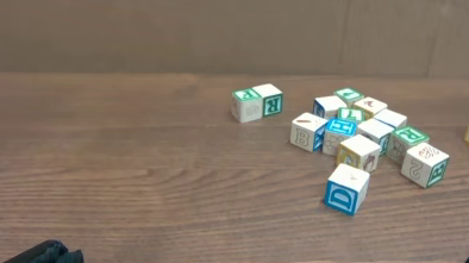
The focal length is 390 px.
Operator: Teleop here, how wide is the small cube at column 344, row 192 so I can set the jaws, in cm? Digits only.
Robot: 3.4
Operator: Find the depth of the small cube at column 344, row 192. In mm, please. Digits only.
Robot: 342
